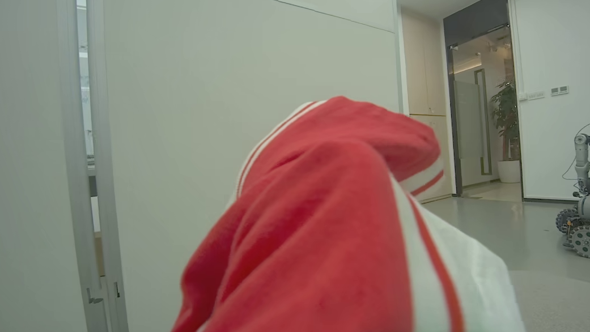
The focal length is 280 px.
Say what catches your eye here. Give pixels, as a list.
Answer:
- striped red garment (314, 254)

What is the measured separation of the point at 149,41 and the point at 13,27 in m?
0.255

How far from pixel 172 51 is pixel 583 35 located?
3.754 meters

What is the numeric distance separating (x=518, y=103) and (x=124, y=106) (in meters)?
3.829

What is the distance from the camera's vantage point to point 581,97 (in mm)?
2468

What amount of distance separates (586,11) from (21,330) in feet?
14.220

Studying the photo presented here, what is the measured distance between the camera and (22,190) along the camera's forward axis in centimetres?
57.9

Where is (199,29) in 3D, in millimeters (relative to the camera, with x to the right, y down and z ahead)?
(-252, -362, 739)

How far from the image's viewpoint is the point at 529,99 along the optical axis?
9.463ft

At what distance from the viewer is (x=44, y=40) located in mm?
592

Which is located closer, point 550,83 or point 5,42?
point 5,42

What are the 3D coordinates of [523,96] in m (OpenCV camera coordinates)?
(2.608, -0.800, 2.934)

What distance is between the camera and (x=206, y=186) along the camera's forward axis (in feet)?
2.449

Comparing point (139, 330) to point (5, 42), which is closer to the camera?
point (5, 42)

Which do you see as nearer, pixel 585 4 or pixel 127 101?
pixel 127 101

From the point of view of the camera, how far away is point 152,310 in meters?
0.686

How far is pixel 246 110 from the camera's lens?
800 millimetres

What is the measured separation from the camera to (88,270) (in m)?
0.631
